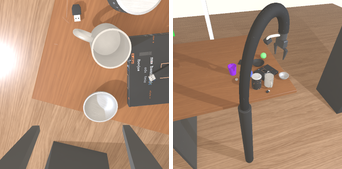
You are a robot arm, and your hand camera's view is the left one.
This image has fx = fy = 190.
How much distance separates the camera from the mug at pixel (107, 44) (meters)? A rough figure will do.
0.40 meters
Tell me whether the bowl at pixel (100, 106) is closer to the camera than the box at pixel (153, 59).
No
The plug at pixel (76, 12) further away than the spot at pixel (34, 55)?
No
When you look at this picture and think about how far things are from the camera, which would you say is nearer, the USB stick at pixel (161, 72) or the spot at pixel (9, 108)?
The USB stick at pixel (161, 72)
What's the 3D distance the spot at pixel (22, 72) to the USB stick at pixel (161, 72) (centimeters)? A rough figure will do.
117 centimeters
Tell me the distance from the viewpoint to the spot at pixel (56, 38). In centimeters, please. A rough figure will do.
39 centimeters
